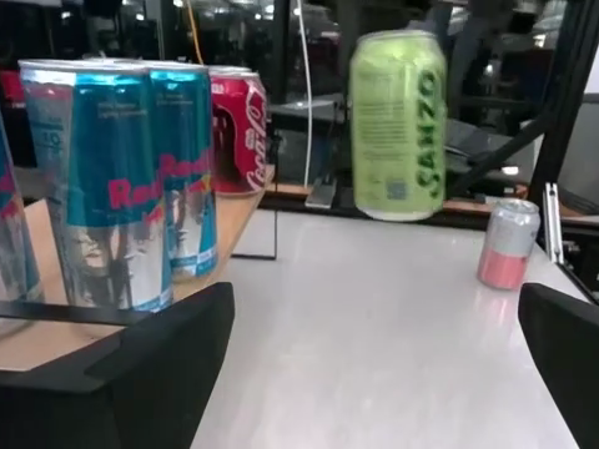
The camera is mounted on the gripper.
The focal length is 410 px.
Measure the straight-line distance from the point at (10,161) to the point at (438,361). I need it in inches. 15.7 inches.
Going by depth from the camera, is the point at (463,410) the nearer one relative to the point at (10,161)? Yes or no? No.
Need depth of the point at (195,267) from the camera. I need it in inches. 10.6 inches.
What's the z-distance of the point at (393,237) from the camera? I need it in inches. 27.5 inches.
The point at (142,34) — depth? I need it in inches. 116.2 inches.
